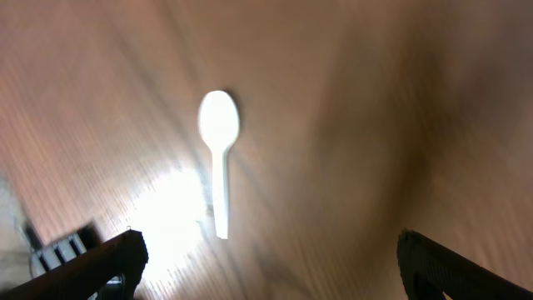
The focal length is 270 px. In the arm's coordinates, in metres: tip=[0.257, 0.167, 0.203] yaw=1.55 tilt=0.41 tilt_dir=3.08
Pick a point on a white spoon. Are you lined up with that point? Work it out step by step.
White spoon: at (219, 115)
Spot straight below the gripper: (264, 170)
Gap right in the image ≈ -0.051 m
Gap up in the image ≈ 0.062 m
Image right, in the arm's axes = (cos(yaw), sin(yaw)) = (cos(1.55), sin(1.55)) = (0.021, 1.000)
Image up, in the arm's axes = (-sin(yaw), cos(yaw)) = (-1.000, 0.021)
Move = gap right * image right + gap up * image up = -0.051 * (0.021, 1.000) + 0.062 * (-1.000, 0.021) = (-0.063, -0.050) m
Goal = tip + move = (0.257, 0.167) + (-0.063, -0.050) = (0.194, 0.117) m
Length of the move = sqrt((-0.063)^2 + (-0.050)^2) = 0.080 m
Lined up (within 0.02 m)? 0.080 >= 0.02, so no
